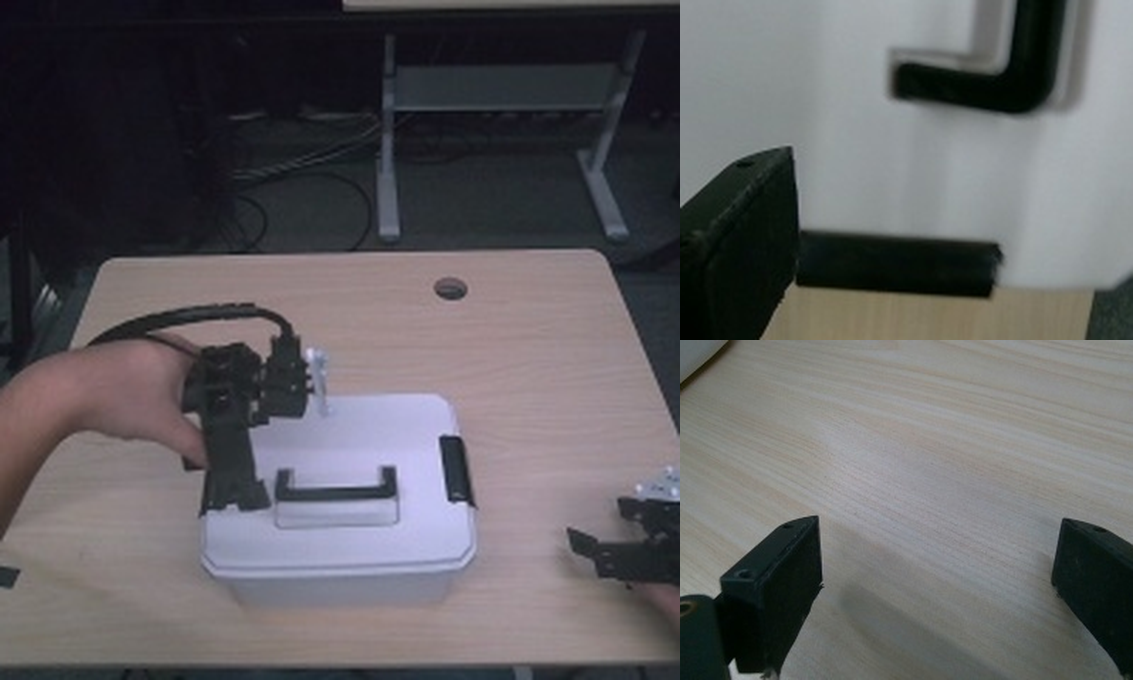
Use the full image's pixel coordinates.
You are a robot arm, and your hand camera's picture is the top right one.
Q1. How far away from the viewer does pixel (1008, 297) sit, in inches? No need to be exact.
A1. 13 in

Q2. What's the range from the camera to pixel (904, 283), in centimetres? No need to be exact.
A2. 16 cm

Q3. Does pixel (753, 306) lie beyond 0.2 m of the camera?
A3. No

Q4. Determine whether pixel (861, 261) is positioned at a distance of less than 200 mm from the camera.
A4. Yes

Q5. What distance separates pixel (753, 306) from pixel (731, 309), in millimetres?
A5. 8 mm

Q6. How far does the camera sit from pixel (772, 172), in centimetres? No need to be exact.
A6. 9 cm

